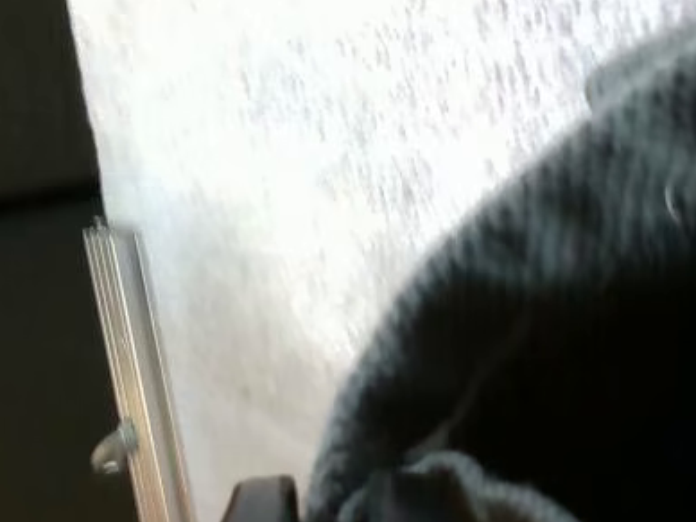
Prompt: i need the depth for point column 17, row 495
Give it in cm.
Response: About 112.8 cm

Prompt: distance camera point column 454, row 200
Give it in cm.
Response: About 26.6 cm

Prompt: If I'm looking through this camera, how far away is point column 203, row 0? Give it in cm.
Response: About 39.7 cm

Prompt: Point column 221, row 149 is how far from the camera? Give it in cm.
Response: About 41.1 cm

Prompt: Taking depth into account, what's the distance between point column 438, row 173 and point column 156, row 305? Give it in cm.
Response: About 30.4 cm

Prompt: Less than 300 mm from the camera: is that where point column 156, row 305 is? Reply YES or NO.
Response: NO

